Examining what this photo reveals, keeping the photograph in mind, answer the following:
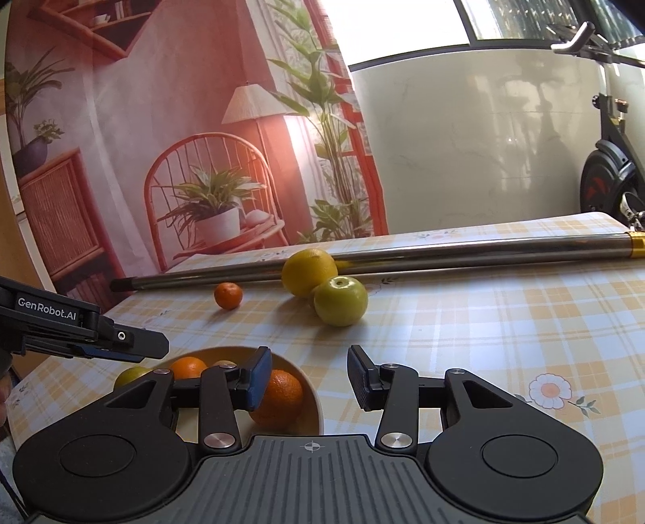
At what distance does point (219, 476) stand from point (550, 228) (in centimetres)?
46.9

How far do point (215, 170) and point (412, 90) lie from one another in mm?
935

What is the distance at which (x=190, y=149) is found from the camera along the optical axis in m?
0.760

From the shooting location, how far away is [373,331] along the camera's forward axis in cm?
25.4

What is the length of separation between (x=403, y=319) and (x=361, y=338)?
0.136 ft

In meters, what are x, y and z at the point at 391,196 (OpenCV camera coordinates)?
(0.386, -0.402, 1.332)

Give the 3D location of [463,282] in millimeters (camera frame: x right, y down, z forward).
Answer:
(156, 0, 277)

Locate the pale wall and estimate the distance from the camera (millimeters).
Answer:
(476, 153), 1102 millimeters

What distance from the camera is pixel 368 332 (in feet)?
0.834

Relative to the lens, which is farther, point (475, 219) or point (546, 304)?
point (475, 219)

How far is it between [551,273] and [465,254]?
0.100 m

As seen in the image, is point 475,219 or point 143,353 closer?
point 143,353

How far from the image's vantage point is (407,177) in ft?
4.164

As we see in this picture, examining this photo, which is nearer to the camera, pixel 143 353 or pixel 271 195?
pixel 143 353

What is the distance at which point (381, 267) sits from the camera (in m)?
0.335

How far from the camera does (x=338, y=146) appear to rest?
106.1cm

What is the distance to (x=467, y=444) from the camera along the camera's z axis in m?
0.050

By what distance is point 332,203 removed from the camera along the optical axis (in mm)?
1093
